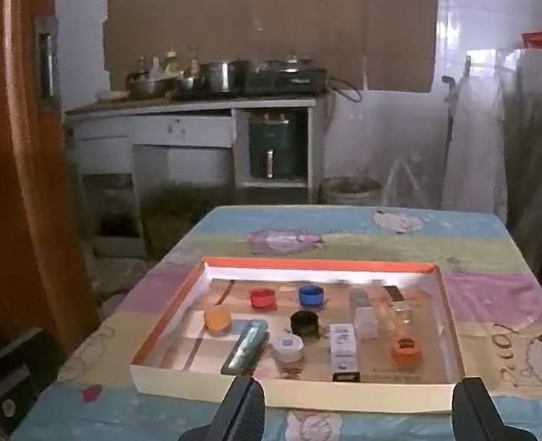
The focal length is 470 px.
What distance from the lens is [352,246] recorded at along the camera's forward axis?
67.6 centimetres

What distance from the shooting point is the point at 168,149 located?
2.29 meters

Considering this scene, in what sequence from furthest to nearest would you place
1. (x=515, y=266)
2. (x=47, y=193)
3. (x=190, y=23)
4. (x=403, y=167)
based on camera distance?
(x=190, y=23) → (x=403, y=167) → (x=515, y=266) → (x=47, y=193)

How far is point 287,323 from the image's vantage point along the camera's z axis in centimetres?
49.1

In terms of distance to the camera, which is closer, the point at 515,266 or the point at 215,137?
the point at 515,266

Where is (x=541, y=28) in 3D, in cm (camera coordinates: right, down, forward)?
(128.5, -100.3, 189.5)

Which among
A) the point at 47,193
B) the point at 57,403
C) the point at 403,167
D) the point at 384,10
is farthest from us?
the point at 384,10

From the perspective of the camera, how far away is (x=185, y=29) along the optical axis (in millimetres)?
2307

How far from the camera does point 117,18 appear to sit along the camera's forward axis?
2.37 m

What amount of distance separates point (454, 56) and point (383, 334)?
6.542 feet

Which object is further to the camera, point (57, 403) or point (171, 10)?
point (171, 10)

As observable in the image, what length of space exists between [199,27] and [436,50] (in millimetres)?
1207

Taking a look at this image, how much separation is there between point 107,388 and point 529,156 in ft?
5.57

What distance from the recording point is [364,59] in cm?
215.7

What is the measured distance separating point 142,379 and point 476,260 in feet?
1.55

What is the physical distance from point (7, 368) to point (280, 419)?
281mm

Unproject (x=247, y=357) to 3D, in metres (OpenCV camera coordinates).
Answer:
(-0.025, 0.129, 0.431)

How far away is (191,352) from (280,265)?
171 mm

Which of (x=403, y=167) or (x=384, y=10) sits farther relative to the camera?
(x=384, y=10)

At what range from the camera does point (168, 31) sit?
2.33 m

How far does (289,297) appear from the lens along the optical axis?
1.780 feet

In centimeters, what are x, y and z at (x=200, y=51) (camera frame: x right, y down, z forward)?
(-39.2, -88.0, 232.7)

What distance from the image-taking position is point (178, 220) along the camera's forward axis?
213.5 cm
